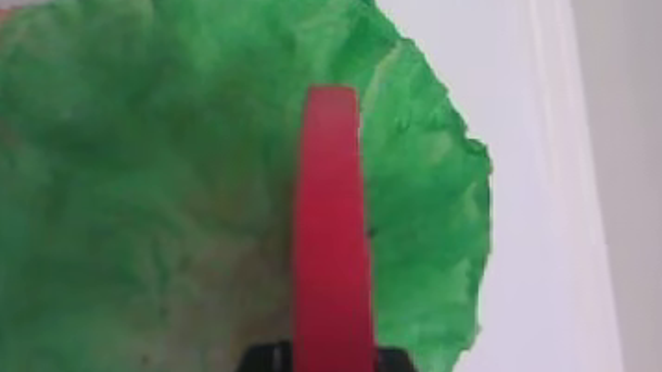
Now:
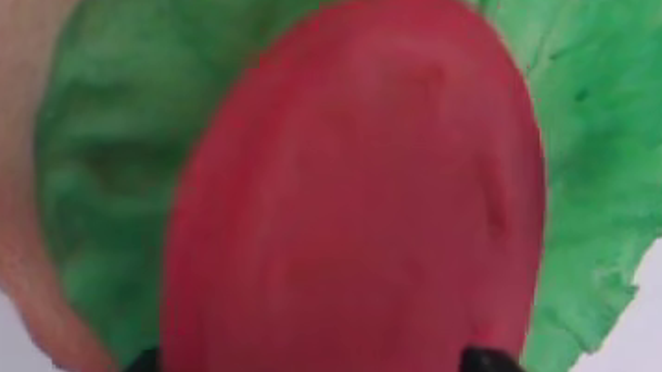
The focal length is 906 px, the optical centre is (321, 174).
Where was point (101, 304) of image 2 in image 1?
out of view
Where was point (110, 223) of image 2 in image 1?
out of view
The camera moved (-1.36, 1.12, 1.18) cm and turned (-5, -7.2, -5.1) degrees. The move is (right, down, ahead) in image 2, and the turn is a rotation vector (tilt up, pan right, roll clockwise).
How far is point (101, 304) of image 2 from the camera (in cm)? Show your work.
Same point in image 1: out of view, so can't triangulate
Estimated depth ≈ 13.4 cm
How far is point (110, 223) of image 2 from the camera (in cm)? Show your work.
Same point in image 1: out of view, so can't triangulate
Estimated depth ≈ 12.9 cm
